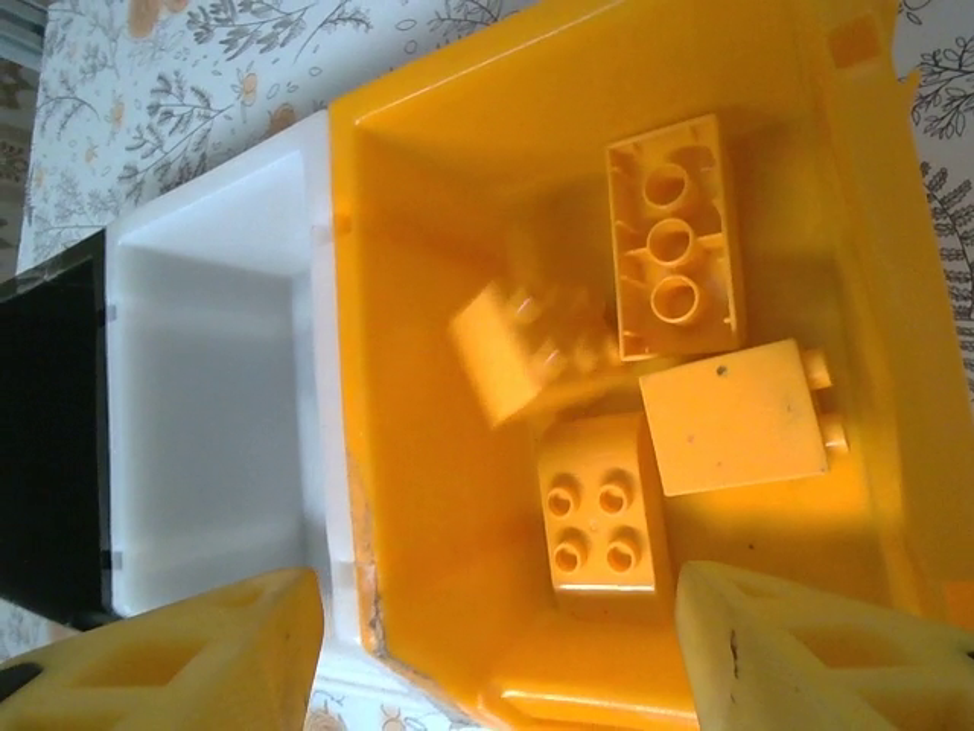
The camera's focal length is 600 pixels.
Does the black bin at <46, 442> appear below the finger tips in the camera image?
no

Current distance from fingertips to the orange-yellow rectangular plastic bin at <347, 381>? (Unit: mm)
approximately 76 millimeters

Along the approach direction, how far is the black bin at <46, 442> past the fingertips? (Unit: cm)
approximately 18.3 centimeters

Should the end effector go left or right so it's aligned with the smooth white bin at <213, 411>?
left

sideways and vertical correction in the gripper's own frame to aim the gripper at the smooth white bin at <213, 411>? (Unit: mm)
113 millimeters left, then 48 millimeters down

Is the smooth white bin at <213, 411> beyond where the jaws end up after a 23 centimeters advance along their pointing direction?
no

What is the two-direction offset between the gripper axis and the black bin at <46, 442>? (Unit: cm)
22.3 centimeters left, then 8.8 centimeters down

